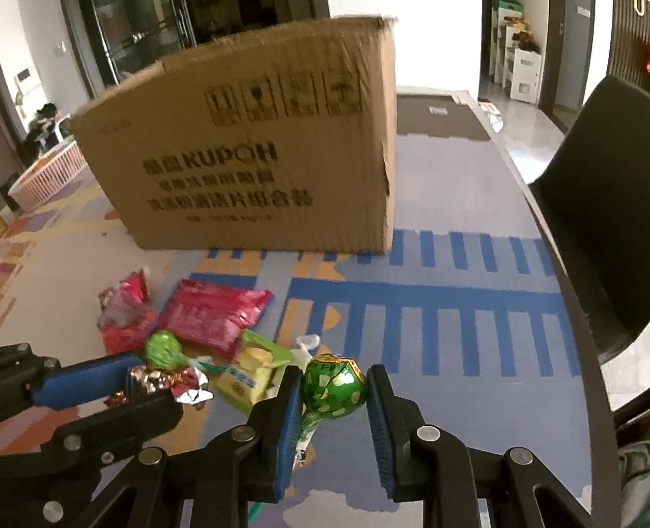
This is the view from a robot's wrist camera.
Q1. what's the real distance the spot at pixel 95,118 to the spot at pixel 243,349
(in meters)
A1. approx 0.187 meters

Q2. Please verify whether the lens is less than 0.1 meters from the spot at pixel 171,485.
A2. Yes

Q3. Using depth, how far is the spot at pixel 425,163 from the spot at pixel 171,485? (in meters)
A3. I get 0.326 meters.

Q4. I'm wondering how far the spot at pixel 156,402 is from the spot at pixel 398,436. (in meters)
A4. My estimate is 0.085 meters.

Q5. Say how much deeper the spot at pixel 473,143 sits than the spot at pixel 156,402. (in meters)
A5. Around 0.235 meters, I think.

